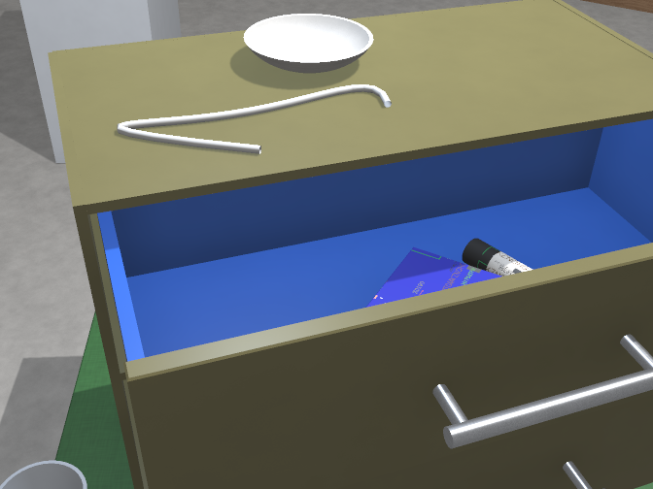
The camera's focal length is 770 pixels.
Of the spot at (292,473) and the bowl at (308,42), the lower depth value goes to the spot at (292,473).
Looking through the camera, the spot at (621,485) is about 565 mm away.
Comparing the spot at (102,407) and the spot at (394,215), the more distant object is the spot at (102,407).
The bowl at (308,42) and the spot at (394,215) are 151 mm apart.
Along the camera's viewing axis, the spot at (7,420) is 1682 mm out.
